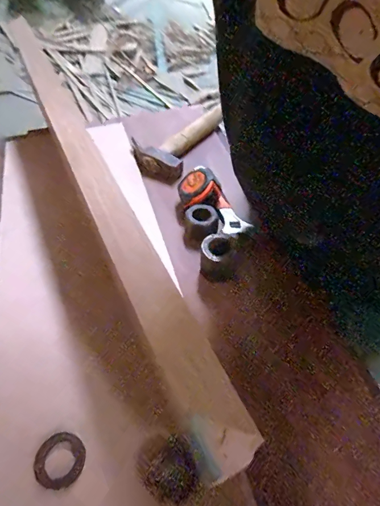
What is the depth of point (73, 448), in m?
0.31
